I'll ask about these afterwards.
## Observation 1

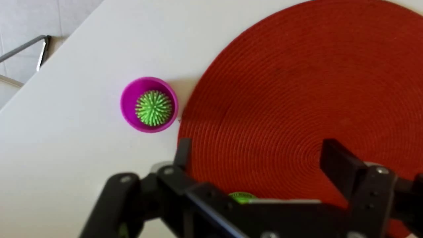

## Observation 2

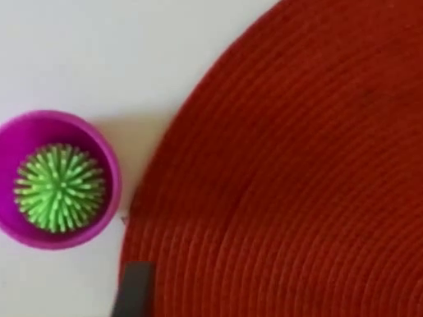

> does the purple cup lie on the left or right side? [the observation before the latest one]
left
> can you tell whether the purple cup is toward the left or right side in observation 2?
left
